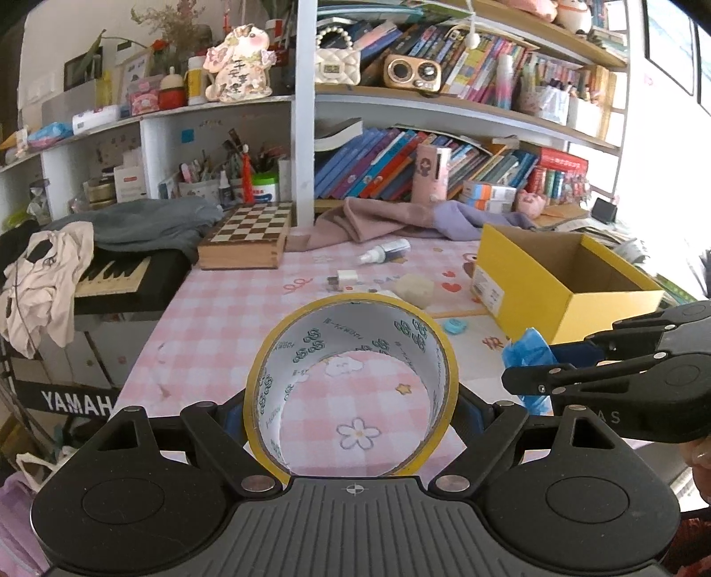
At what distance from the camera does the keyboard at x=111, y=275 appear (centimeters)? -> I'd estimate 49.2 centimeters.
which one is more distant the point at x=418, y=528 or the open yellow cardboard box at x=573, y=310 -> Farther: the open yellow cardboard box at x=573, y=310
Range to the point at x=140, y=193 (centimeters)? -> Somewhere near 71.6 centimeters.
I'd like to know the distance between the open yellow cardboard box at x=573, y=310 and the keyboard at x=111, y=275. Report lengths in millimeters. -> About 721 millimeters.
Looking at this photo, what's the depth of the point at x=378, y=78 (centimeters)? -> 62.9 centimeters, roughly.
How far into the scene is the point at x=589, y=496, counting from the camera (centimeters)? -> Approximately 4.6 centimeters.
